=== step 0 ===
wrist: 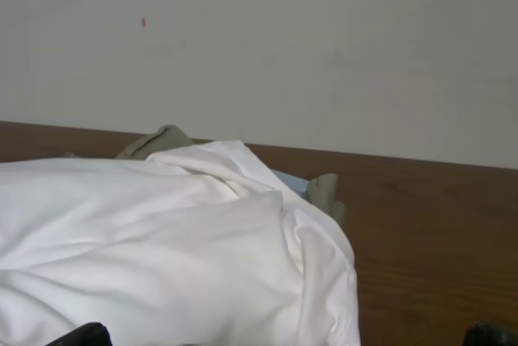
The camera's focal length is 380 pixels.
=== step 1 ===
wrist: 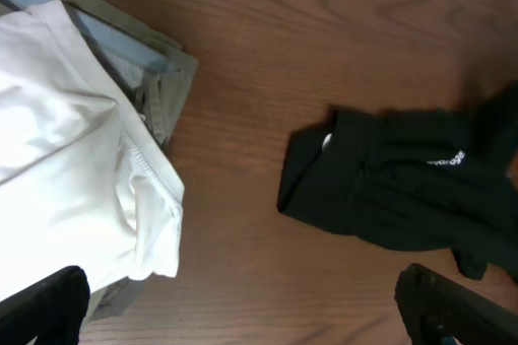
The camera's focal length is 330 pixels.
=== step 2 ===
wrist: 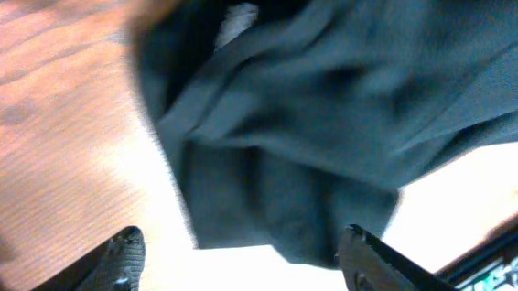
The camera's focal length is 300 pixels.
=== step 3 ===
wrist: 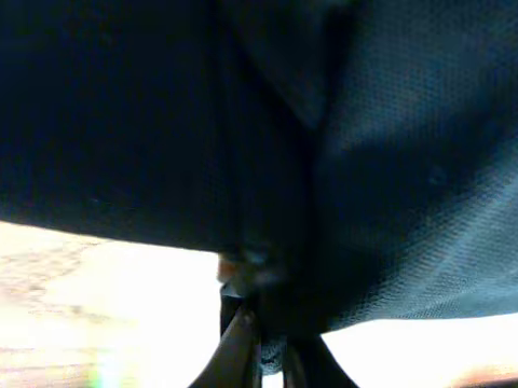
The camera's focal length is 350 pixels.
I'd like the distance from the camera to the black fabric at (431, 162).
Close to 7.7 centimeters.
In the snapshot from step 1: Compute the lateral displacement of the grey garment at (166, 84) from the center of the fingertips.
6.4 centimeters left to line up with the grey garment at (166, 84).
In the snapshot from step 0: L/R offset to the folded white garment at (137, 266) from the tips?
Close to 8.3 centimeters left.
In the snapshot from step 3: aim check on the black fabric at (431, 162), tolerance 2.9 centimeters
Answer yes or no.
No
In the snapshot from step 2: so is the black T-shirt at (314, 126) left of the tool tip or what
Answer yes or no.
No
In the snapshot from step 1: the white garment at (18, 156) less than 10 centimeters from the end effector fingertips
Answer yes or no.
No
